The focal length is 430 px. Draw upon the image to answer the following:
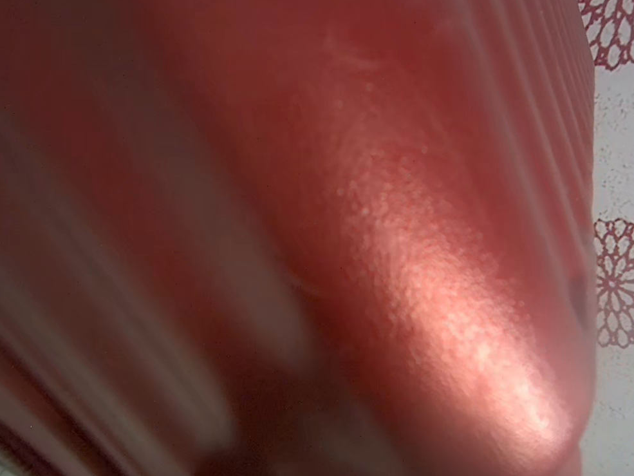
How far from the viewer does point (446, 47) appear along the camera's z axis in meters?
0.066

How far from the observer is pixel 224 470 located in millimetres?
91

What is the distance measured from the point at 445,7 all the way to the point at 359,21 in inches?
0.69

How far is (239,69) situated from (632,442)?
73.3cm

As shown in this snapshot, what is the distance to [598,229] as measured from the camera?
1.826 ft

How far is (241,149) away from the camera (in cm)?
5.9

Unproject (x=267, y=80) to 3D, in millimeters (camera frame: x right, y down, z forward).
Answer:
(-6, -18, 57)

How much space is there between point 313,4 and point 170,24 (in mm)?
17

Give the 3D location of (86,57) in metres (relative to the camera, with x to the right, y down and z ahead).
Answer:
(-0.027, -0.020, 0.060)

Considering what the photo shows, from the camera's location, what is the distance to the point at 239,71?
5.7 centimetres

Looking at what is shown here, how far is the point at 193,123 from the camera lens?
59 mm

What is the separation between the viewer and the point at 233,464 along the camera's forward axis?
8.9 cm

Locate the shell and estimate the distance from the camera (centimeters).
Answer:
(338, 185), 6.1 centimeters

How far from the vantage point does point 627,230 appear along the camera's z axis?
53.1cm
